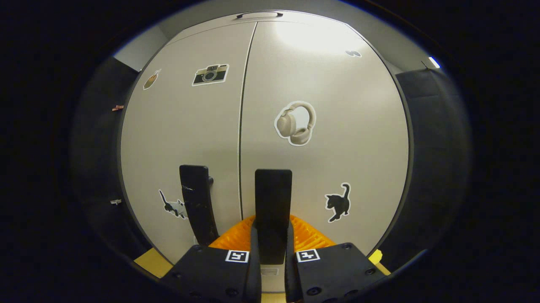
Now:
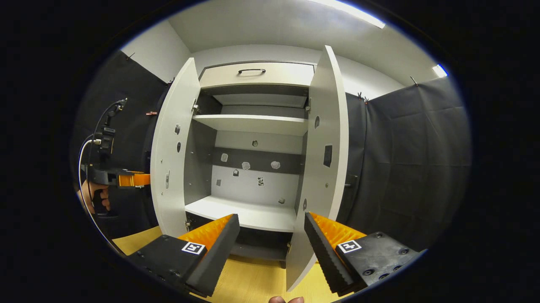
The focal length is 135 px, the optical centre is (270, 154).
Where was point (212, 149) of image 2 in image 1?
hidden
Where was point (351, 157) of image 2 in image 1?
hidden
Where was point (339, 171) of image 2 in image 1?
moved
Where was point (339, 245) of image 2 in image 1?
on the gripper
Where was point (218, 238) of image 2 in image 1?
on the gripper
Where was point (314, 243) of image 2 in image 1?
on the gripper
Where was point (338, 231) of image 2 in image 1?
on the gripper
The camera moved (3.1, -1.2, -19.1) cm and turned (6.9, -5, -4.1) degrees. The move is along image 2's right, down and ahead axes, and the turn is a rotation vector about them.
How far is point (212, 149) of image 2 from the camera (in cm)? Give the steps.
In image 1: hidden, so can't triangulate
Estimated depth ≈ 69.7 cm
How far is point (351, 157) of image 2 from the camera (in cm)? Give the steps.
In image 1: hidden, so can't triangulate
Estimated depth ≈ 94.2 cm
